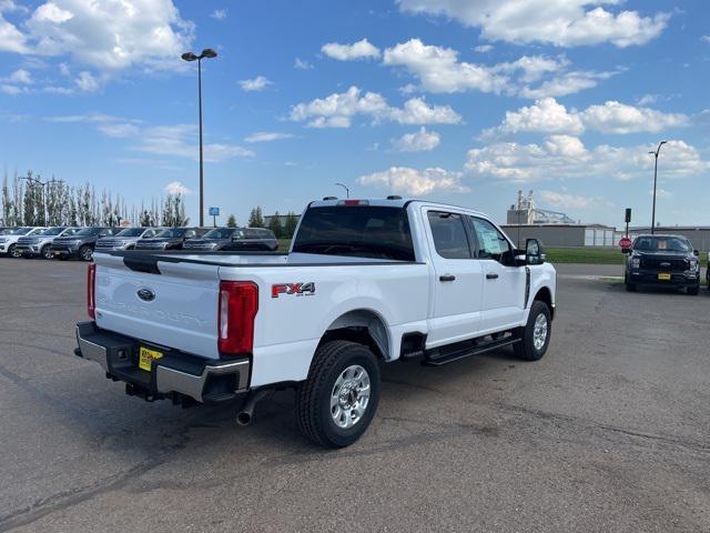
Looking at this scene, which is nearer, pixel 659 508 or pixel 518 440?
pixel 659 508

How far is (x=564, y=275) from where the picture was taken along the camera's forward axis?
22391mm

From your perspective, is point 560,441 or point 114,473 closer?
point 114,473

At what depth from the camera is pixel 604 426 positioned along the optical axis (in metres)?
4.82

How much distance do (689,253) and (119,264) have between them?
647 inches

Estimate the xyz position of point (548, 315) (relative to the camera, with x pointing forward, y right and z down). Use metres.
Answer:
(7.65, 2.64, 0.67)

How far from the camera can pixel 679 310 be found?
12555mm

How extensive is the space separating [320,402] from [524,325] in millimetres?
3843

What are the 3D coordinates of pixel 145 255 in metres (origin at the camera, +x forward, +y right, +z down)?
(4.18, -1.56, -0.08)

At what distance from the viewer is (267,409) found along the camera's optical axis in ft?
16.8

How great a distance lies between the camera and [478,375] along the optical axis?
21.3ft

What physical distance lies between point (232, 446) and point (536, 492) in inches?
86.7

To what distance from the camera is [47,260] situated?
2692cm

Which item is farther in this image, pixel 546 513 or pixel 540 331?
pixel 540 331

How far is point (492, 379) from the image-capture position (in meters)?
6.37

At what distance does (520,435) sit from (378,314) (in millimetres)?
1530

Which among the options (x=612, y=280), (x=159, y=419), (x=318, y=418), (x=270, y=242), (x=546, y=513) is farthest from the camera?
(x=270, y=242)

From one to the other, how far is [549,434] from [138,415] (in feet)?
11.5

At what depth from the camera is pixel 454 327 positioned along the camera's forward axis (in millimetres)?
5477

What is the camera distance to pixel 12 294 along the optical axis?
42.2 ft

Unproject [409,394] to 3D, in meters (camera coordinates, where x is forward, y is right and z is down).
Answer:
(5.65, 0.55, 1.29)

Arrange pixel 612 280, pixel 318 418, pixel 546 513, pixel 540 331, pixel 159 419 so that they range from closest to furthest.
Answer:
pixel 546 513 → pixel 318 418 → pixel 159 419 → pixel 540 331 → pixel 612 280

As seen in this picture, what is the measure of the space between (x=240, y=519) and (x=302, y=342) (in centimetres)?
116
